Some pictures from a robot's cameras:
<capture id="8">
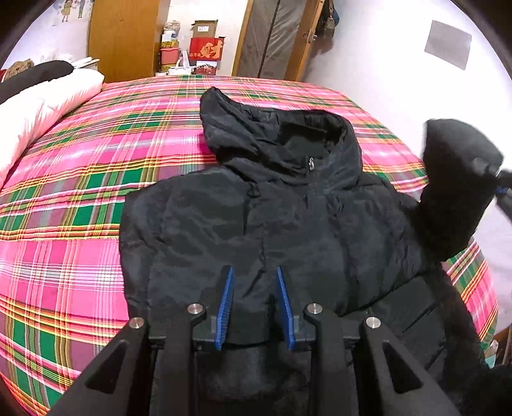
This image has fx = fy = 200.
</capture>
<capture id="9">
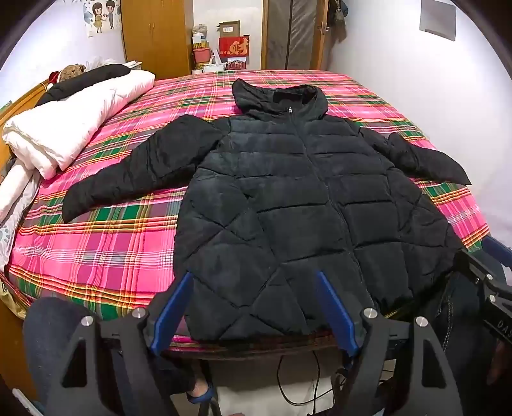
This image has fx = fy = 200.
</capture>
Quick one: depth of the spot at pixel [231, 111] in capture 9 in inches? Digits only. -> 23.5
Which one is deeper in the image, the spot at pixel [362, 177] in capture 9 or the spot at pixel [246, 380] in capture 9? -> spot at pixel [246, 380] in capture 9
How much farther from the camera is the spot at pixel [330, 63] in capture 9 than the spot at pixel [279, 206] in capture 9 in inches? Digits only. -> 69.2
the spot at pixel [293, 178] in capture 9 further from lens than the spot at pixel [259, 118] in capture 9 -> No
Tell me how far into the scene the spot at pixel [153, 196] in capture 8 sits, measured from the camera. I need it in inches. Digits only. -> 6.8
